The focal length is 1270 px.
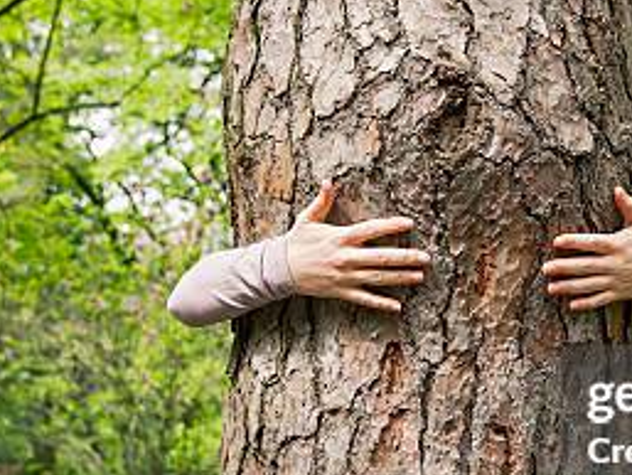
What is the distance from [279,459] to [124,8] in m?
9.38

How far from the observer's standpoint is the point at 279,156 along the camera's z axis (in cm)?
192

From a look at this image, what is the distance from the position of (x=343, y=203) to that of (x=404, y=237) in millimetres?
107

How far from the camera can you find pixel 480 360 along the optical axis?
179 centimetres

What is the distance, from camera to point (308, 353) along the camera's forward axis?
188 cm

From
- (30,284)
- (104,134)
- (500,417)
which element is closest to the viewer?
(500,417)

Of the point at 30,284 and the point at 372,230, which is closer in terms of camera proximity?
the point at 372,230

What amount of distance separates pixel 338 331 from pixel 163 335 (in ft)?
35.9

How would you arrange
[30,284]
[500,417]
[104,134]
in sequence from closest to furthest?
[500,417] → [30,284] → [104,134]

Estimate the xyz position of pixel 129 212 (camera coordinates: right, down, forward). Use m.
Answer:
(-2.08, -0.27, 14.53)

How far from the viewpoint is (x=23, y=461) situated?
21952mm

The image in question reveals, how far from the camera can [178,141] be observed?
49.6 feet

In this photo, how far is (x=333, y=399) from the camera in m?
1.84

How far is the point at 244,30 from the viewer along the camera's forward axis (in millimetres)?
2011

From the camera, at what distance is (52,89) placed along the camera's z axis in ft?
44.5

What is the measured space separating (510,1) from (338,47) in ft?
0.85

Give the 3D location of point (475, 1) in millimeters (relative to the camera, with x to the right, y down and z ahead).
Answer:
(229, -338, 1816)

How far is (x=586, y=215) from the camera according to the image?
6.05ft

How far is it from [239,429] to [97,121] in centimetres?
1576

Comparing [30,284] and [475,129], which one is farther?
[30,284]

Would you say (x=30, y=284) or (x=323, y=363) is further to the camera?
(x=30, y=284)

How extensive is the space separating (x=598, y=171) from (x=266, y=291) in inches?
20.5

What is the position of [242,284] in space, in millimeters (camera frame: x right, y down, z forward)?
(-108, 69, 1906)
